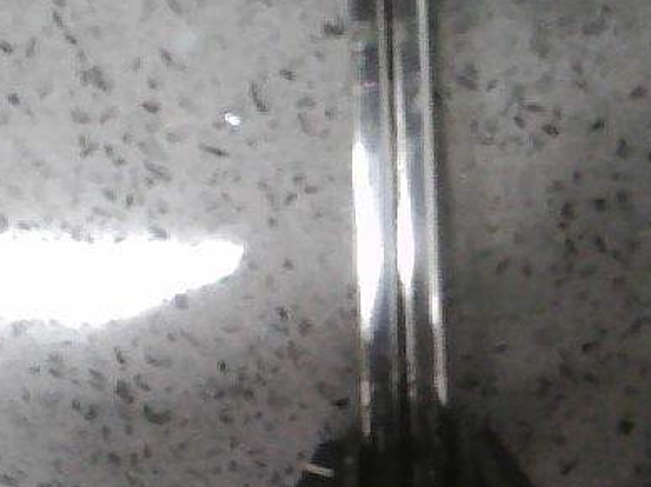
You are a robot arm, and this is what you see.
> how far away is pixel [77, 367] from pixel [501, 69]
Give it in centimeters. Digits only.
7
> Estimate the camera's range to pixel [351, 2]. Give it in centimeters. Digits only.
11
> distance camera pixel [621, 371]
Give it in centimeters. Digits only.
12
> What is the direct line distance between pixel [610, 476] and pixel [359, 479] in centimeters? Digits only.
4
> What's the distance from my viewpoint to pixel [359, 479] in centimeters? Digits only.
11
